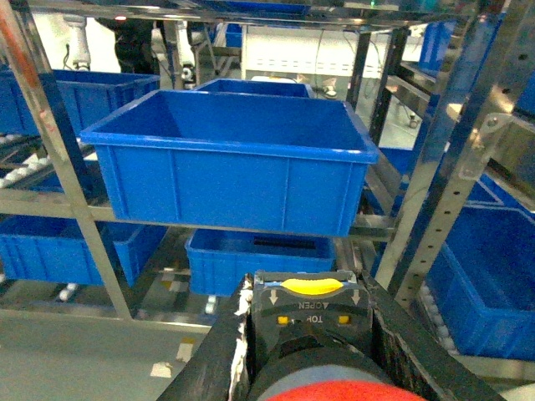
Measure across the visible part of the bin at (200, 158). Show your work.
Real span ≈ 44.3 cm
Endpoints: (96, 150), (366, 171)
Span in pixels = √((366 − 96)² + (171 − 150)²) = 271 px
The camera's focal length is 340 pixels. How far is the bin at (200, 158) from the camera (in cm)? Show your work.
Distance = focal length × real span / span in pixels = 340 × 44.3 / 271 = 55.6 cm
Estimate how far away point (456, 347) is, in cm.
84.3
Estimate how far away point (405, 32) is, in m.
1.068
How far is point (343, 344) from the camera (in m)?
0.076
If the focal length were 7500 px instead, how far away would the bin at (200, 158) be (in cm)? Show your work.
Distance = focal length × real span / span in pixels = 7500 × 44.3 / 271 = 1226.0 cm
